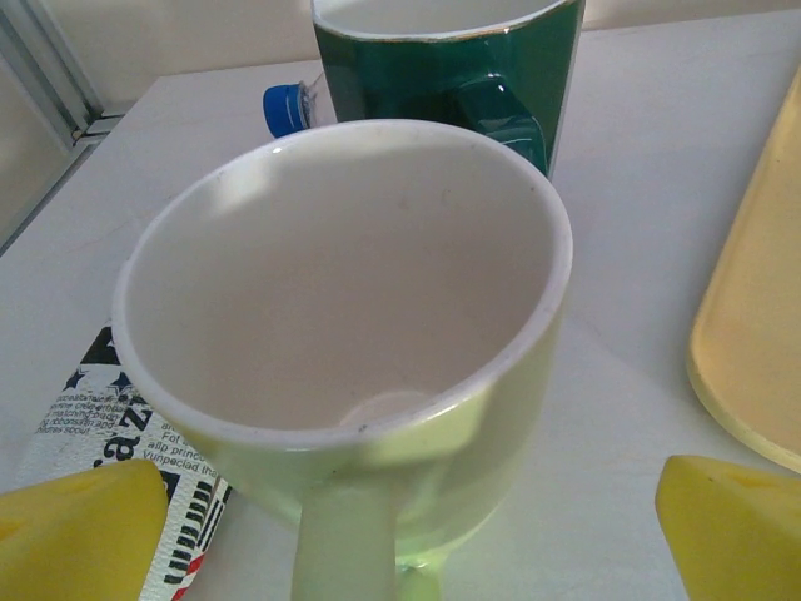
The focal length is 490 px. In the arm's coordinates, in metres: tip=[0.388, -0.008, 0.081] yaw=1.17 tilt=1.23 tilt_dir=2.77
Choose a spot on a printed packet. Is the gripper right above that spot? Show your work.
Printed packet: at (113, 426)
Going straight down, the gripper lands at: (423, 543)
Gap right in the picture ≈ -0.092 m
Gap up in the picture ≈ 0.035 m
Picture right, in the arm's axes = (cos(yaw), sin(yaw)) = (cos(1.17), sin(1.17)) = (0.390, 0.921)
Picture up, in the arm's axes = (-sin(yaw), cos(yaw)) = (-0.921, 0.390)
Move = gap right · picture right + gap up · picture up = -0.092 · (0.390, 0.921) + 0.035 · (-0.921, 0.390) = (-0.068, -0.071) m
Target = tip + move = (0.388, -0.008) + (-0.068, -0.071) = (0.320, -0.079) m
Distance to move = √((-0.068)² + (-0.071)²) = 0.098 m
Lined up (within 0.02 m)? 0.098 ≥ 0.02, so no
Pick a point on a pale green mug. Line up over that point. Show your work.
Pale green mug: at (352, 313)
Going straight down, the gripper lands at: (423, 543)
Gap right in the picture ≈ -0.018 m
Gap up in the picture ≈ 0.058 m
Picture right, in the arm's axes = (cos(yaw), sin(yaw)) = (cos(1.17), sin(1.17)) = (0.390, 0.921)
Picture up, in the arm's axes = (-sin(yaw), cos(yaw)) = (-0.921, 0.390)
Move = gap right · picture right + gap up · picture up = -0.018 · (0.390, 0.921) + 0.058 · (-0.921, 0.390) = (-0.060, 0.006) m
Target = tip + move = (0.388, -0.008) + (-0.060, 0.006) = (0.328, -0.002) m
Distance to move = √((-0.060)² + 0.006²) = 0.060 m
Lined up before moving (within 0.02 m)? 0.060 ≥ 0.02, so no
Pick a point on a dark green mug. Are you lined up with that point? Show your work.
Dark green mug: at (451, 56)
Going straight down, the gripper lands at: (423, 543)
Gap right in the picture ≈ 0.016 m
Gap up in the picture ≈ 0.093 m
Picture right, in the arm's axes = (cos(yaw), sin(yaw)) = (cos(1.17), sin(1.17)) = (0.390, 0.921)
Picture up, in the arm's axes = (-sin(yaw), cos(yaw)) = (-0.921, 0.390)
Move = gap right · picture right + gap up · picture up = 0.016 · (0.390, 0.921) + 0.093 · (-0.921, 0.390) = (-0.079, 0.051) m
Target = tip + move = (0.388, -0.008) + (-0.079, 0.051) = (0.309, 0.043) m
Distance to move = √((-0.079)² + 0.051²) = 0.094 m
Lined up (within 0.02 m)? 0.094 ≥ 0.02, so no
